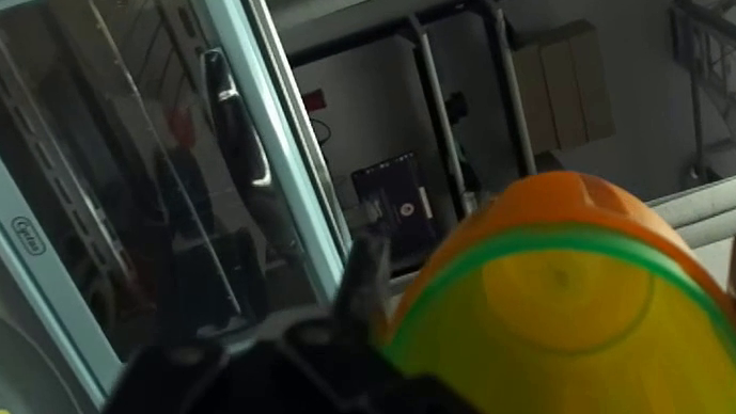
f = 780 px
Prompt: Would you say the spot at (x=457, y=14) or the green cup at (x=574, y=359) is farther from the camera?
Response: spot at (x=457, y=14)

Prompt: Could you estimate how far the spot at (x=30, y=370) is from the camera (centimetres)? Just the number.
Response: 43.1

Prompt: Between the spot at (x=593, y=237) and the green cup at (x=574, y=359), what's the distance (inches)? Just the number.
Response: 1.0

